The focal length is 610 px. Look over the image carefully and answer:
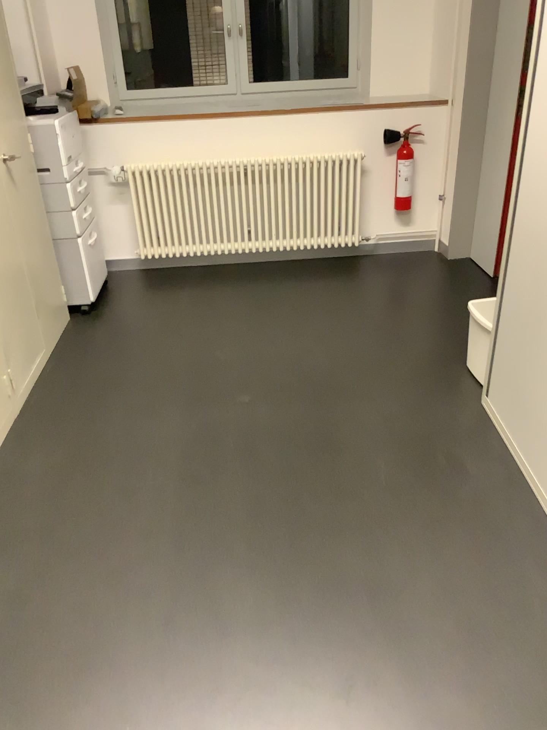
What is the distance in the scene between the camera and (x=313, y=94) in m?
4.39

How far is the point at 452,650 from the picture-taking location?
5.04ft

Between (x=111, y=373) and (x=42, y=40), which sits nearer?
(x=111, y=373)

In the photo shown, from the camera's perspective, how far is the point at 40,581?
5.86 ft

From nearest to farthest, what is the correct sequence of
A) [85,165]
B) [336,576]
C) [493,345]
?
[336,576]
[493,345]
[85,165]

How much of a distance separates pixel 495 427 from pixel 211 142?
2.56 metres

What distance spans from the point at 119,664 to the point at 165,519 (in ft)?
1.71

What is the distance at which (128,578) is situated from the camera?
1.78 metres

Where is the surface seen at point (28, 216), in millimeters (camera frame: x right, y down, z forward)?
(-1141, -656, 2840)

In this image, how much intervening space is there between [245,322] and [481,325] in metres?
1.33

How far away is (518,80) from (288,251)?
227 cm

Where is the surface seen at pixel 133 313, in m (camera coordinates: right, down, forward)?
(-0.79, -0.25, 3.47)

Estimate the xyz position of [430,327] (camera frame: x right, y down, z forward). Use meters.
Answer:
(0.83, -0.15, 3.18)

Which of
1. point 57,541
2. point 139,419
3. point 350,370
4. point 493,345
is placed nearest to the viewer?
point 57,541

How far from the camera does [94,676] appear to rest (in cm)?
151

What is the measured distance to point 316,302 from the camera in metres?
3.53

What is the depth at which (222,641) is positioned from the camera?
1.59 m

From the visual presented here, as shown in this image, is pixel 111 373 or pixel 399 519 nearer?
pixel 399 519

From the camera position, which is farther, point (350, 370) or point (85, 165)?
point (85, 165)

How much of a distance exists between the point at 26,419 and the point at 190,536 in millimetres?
1052

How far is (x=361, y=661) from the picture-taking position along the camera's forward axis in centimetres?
152

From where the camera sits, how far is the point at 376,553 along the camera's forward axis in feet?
6.01

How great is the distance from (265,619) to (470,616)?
1.81 feet
